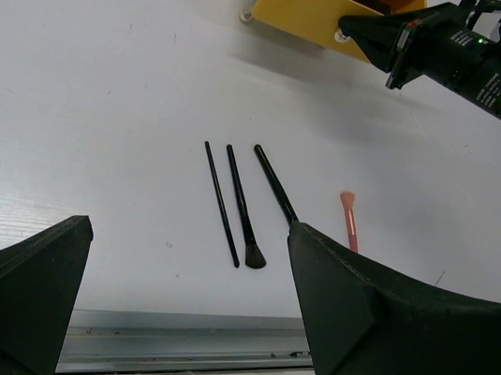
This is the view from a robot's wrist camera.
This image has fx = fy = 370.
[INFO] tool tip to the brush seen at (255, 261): 14 in
